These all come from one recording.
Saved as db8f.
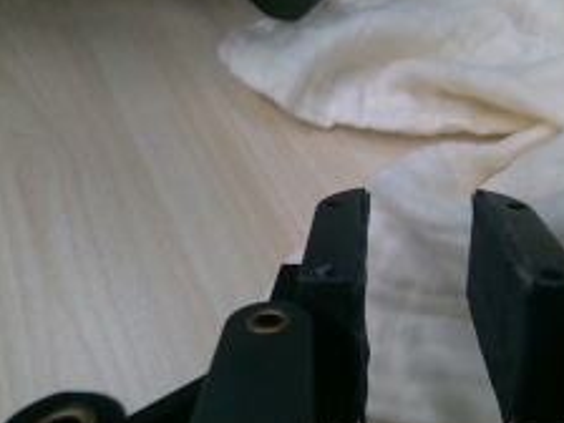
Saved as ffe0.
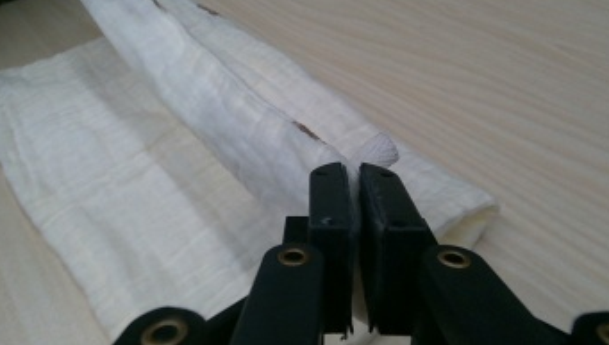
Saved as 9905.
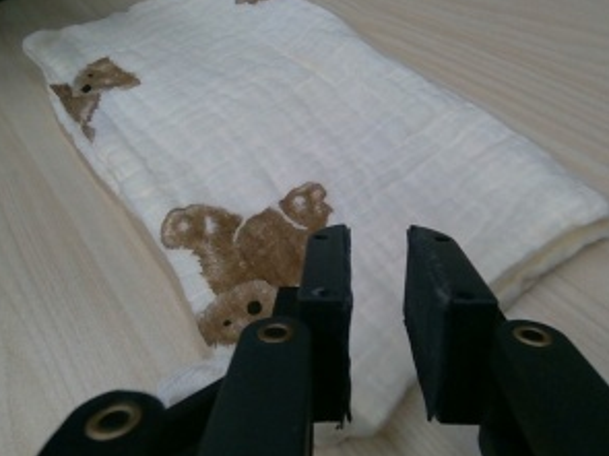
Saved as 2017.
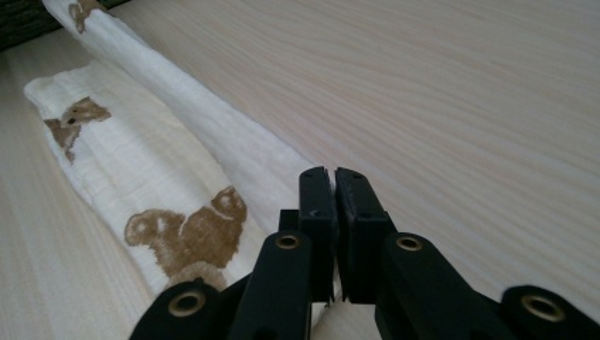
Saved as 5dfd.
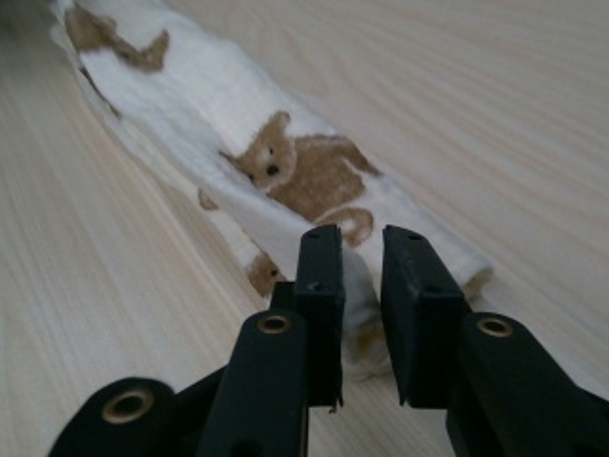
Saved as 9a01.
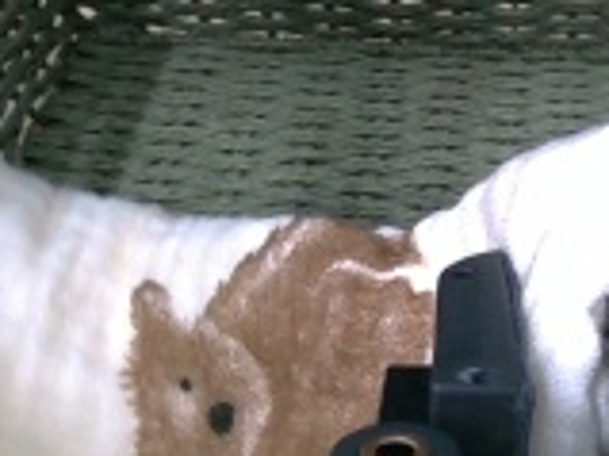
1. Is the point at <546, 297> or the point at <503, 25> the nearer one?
The point at <546, 297>.
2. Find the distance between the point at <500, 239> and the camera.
About 9.3 cm.
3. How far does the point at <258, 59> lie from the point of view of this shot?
About 35.8 cm.
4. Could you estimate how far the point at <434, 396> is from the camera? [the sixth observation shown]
About 7.1 cm.
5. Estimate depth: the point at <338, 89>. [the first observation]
About 18.3 cm.
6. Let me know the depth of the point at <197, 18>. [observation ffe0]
About 27.2 cm.
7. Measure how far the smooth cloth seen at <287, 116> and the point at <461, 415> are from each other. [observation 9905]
About 17.4 cm.
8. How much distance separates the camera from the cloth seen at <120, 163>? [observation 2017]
About 20.7 cm.
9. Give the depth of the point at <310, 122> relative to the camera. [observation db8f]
About 18.0 cm.
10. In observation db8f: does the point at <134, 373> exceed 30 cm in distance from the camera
No.
